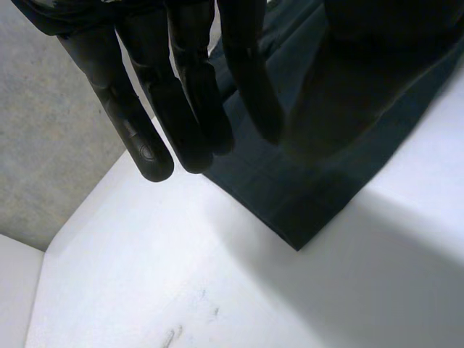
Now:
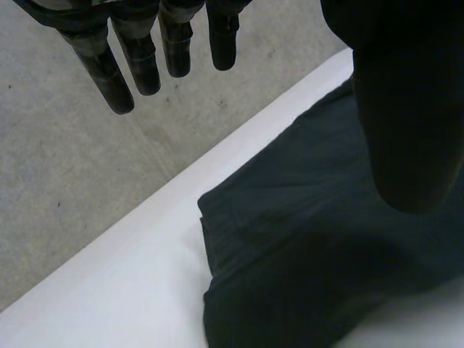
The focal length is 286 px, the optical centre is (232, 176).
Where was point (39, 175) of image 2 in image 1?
[78, 90]
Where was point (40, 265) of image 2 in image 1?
[101, 162]
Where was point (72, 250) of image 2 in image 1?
[120, 148]
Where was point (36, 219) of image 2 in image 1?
[87, 127]
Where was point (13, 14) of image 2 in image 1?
out of view
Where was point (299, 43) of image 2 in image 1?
out of view
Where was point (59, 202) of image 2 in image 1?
[100, 111]
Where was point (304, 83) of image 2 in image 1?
out of view
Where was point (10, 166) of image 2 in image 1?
[54, 86]
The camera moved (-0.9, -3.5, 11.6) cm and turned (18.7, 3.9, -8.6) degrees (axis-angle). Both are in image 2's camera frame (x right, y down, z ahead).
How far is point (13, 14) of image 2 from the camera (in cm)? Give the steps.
Match in image 1: out of view, so can't triangulate
Depth ≈ 49.5 cm
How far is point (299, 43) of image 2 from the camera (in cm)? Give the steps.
Match in image 1: out of view, so can't triangulate
Depth ≈ 80.4 cm
